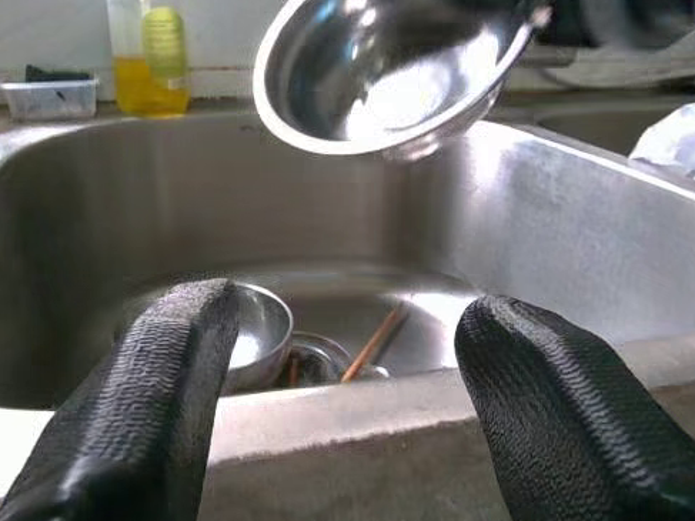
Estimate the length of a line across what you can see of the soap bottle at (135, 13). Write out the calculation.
Actual span: about 6.4 cm
Endpoints: (109, 16), (179, 9)
Apparent span = sqrt((179 - 109)^2 + (16 - 9)^2) = 70 px
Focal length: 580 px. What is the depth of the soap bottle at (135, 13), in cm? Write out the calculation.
Distance from the camera = focal length * actual span / apparent span = 580 * 6.4 / 70 = 53.0 cm
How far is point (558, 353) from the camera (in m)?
0.075
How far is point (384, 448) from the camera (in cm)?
15.1
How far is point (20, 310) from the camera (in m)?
0.393
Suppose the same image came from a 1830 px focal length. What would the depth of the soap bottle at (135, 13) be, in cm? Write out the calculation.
Distance from the camera = focal length * actual span / apparent span = 1830 * 6.4 / 70 = 167.3 cm
